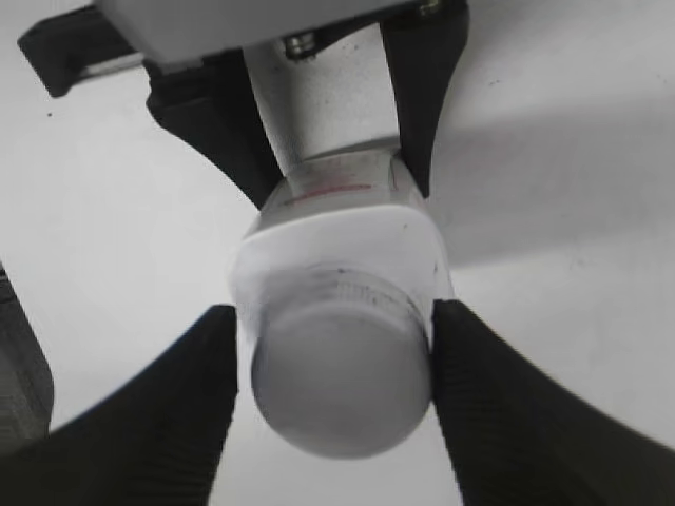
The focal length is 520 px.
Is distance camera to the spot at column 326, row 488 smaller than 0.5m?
yes

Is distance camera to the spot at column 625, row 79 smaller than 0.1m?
no

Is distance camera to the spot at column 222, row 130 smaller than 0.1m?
no

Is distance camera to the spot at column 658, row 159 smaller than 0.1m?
no

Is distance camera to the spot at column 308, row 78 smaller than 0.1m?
no

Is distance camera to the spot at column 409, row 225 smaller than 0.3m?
yes

